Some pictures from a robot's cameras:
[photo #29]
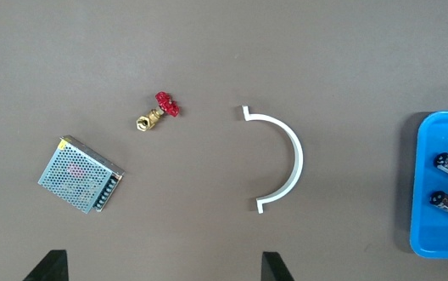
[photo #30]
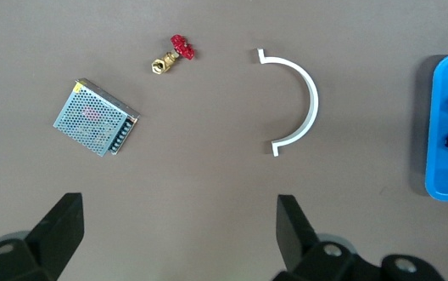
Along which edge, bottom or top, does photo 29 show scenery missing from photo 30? top
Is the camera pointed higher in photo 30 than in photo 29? no
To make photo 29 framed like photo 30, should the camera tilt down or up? down
